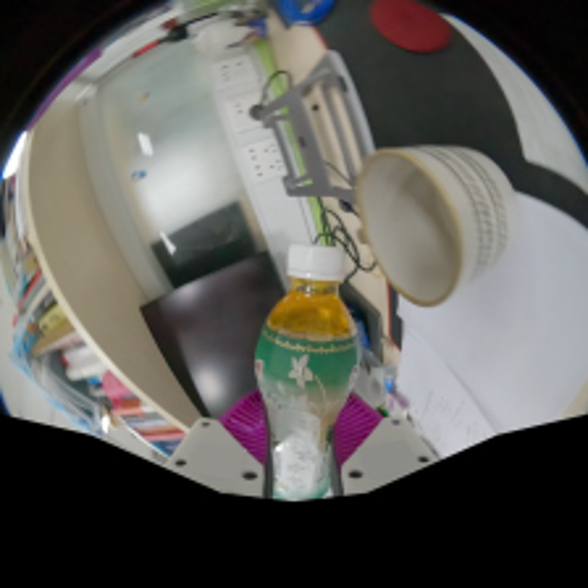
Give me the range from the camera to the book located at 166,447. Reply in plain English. It's about 535 millimeters away.
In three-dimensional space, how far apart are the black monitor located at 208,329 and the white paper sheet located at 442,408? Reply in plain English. 468 millimeters
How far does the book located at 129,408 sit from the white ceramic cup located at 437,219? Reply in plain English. Roughly 707 millimeters in a straight line.
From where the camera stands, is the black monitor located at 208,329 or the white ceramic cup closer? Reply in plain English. The white ceramic cup, I think.
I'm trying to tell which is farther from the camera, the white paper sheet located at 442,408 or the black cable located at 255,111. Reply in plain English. The black cable, it's more distant.
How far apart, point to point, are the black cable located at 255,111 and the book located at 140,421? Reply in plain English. The distance is about 795 millimeters.
